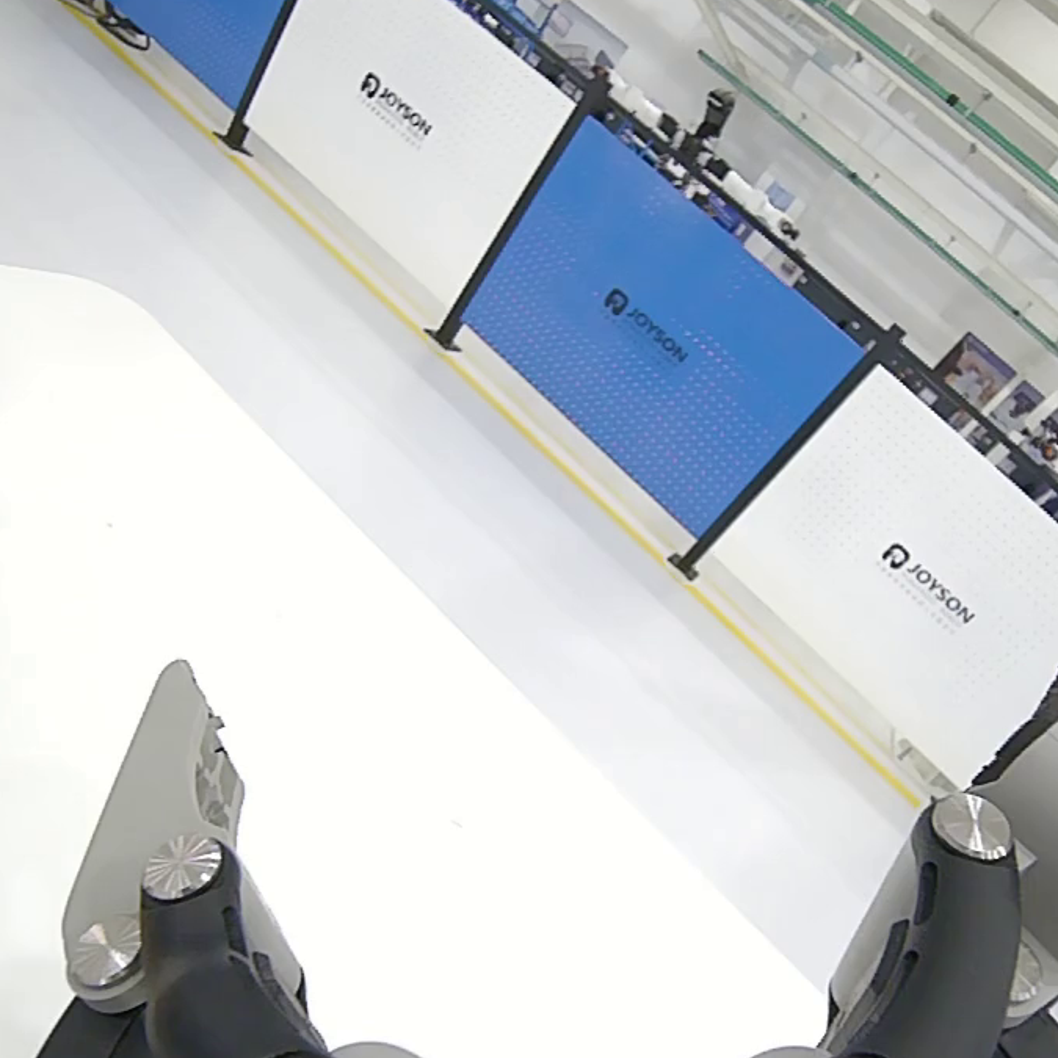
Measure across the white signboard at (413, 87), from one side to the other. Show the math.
Physical size ≈ 90.1 cm
Edges: (326, 197), (468, 19)
Apparent size = √((468 - 326)² + (197 - 19)²) = 228 px
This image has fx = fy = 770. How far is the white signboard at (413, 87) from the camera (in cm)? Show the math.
Distance = focal length · physical size / apparent size = 770 · 90.1 / 228 = 304.3 cm
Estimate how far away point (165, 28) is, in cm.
320.2
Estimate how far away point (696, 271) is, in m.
2.72
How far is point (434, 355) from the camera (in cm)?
290.1
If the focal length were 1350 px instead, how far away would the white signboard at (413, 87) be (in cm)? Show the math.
Distance = focal length · physical size / apparent size = 1350 · 90.1 / 228 = 533.5 cm
